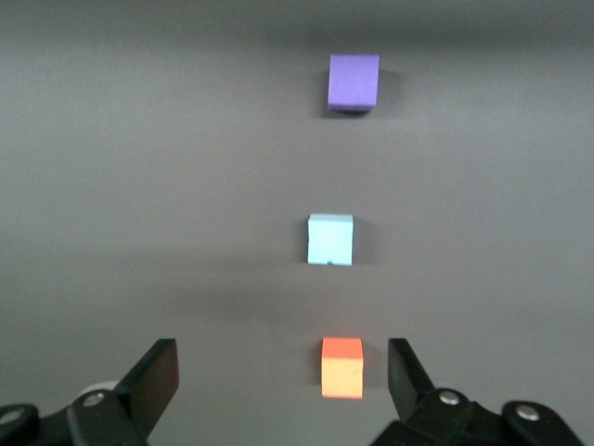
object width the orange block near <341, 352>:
6 cm
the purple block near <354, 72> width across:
6 cm
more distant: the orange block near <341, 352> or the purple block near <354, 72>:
the orange block
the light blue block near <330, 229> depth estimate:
49 cm
